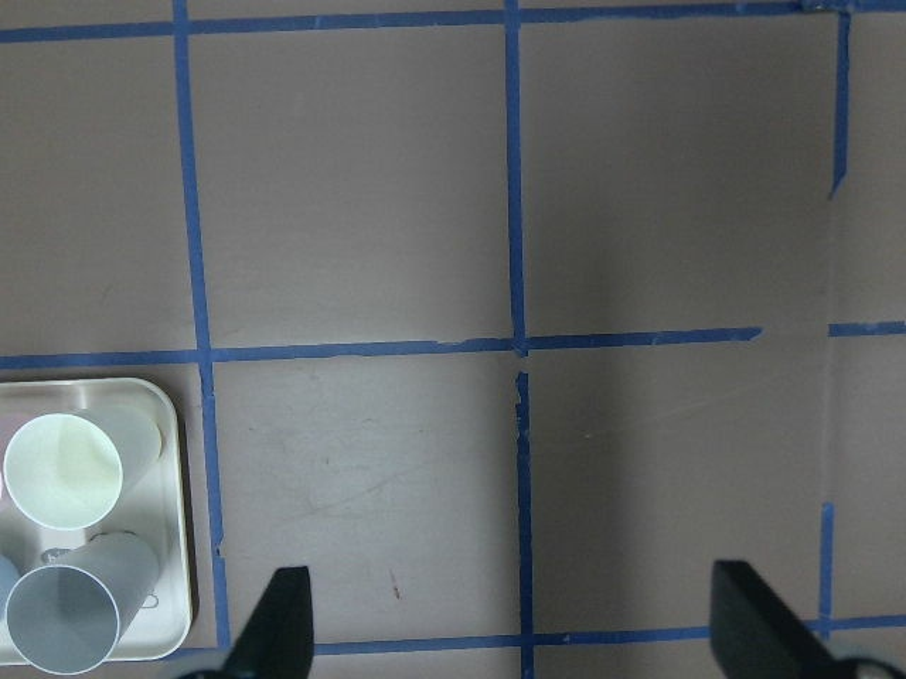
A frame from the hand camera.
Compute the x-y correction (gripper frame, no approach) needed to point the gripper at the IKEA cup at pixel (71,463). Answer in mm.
Shift 293 millimetres to the left and 64 millimetres down.
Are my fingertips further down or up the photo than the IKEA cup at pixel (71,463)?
The fingertips are further down in the photo.
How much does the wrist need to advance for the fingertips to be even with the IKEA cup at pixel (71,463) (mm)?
311 millimetres in the pointing direction.
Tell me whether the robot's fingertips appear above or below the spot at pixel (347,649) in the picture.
The robot's fingertips appear above the spot at pixel (347,649) in the picture.
